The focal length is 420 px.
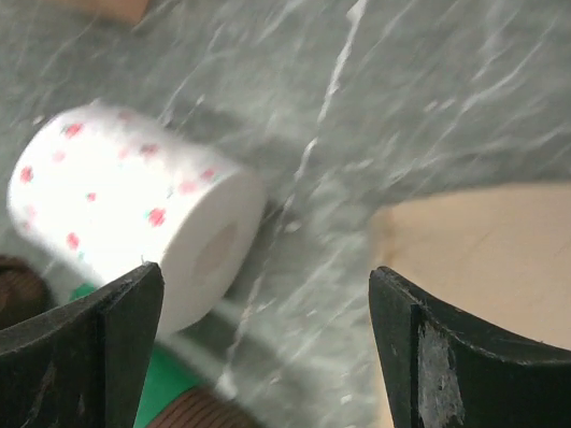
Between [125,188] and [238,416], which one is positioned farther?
[238,416]

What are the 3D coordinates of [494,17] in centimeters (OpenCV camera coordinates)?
(13.6, -12.7, 27.6)

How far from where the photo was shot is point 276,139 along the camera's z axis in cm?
31.1

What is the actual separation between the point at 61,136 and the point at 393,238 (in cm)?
21.0

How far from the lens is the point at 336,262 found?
28.3 centimetres

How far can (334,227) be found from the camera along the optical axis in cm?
28.7

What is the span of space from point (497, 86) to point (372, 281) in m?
0.193

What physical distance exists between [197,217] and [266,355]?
0.404 feet

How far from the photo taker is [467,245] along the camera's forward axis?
0.260 meters

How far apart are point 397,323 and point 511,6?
0.256 metres

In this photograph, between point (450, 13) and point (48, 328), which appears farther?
point (450, 13)

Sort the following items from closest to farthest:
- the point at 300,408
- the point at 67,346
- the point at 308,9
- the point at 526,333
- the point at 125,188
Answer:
the point at 67,346 → the point at 125,188 → the point at 526,333 → the point at 300,408 → the point at 308,9

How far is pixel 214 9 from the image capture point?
13.60 inches

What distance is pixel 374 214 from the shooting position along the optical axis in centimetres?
28.1

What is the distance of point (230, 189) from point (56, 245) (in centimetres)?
10.6

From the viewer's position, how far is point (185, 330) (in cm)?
31.0

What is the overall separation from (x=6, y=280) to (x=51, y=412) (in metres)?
0.291

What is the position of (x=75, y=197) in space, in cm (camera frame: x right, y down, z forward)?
(-11.4, -0.9, 22.7)

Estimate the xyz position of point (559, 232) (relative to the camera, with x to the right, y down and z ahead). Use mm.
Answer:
(160, 11, 246)

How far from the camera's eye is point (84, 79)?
378 millimetres

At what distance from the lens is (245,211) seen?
0.877 ft

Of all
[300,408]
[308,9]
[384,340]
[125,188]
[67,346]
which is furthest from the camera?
[308,9]
